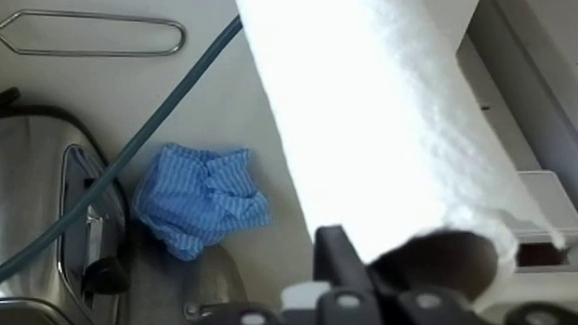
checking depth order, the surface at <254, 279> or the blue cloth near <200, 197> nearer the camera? blue cloth near <200, 197>
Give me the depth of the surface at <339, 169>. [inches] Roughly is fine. 7
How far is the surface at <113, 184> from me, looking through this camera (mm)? 611
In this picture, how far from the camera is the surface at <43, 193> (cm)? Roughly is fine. 50
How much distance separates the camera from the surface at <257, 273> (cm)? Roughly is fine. 80
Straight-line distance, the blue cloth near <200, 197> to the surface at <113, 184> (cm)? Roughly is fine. 8
